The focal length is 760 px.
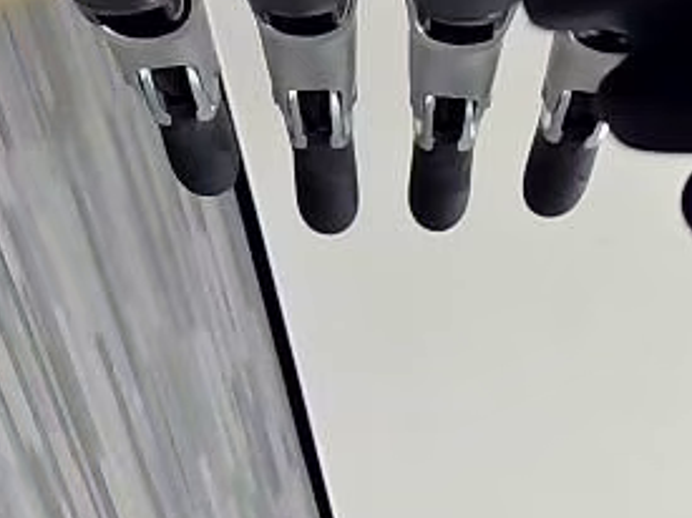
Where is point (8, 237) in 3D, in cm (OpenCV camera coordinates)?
(-40.5, -2.2, 102.8)

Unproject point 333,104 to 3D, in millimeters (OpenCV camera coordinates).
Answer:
(-2, -30, 152)

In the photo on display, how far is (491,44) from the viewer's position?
142mm

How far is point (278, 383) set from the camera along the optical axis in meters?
1.52

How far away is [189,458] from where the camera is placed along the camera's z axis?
124.7cm

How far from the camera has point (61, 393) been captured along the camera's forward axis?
1.05 m

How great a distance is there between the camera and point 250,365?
1.45 meters

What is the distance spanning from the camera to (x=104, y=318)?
1141mm

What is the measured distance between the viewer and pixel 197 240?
1375 mm

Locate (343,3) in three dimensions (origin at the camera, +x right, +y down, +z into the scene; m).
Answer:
(0.000, -0.039, 0.121)

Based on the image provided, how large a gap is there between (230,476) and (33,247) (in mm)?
507

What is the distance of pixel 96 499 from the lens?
106.3cm

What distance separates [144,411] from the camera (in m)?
1.18
